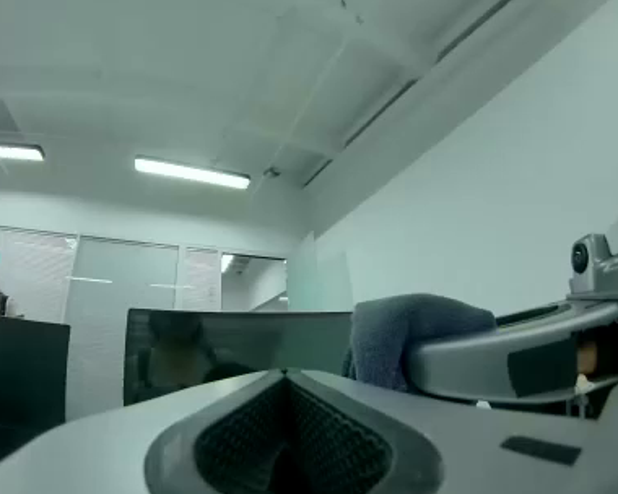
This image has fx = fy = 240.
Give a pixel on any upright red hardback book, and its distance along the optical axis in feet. This photo doesn't show any upright red hardback book.
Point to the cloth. [413, 330]
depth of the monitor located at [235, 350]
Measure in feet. about 0.8 feet
